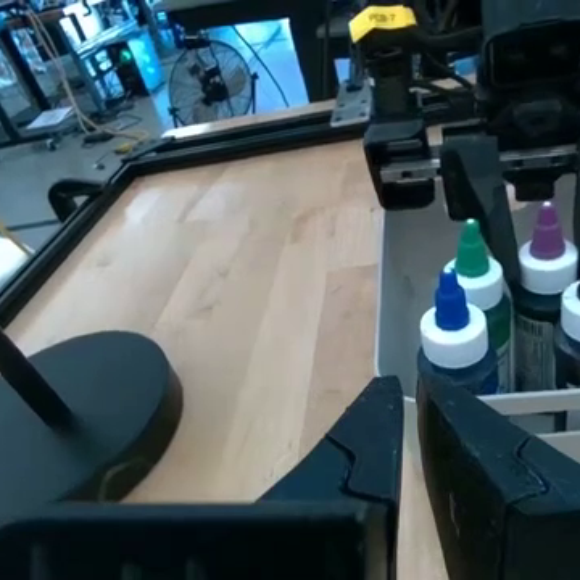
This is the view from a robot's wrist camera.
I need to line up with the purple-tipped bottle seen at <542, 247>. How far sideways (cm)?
right: 7.4 centimetres
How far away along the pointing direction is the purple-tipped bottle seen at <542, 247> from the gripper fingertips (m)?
0.134 metres
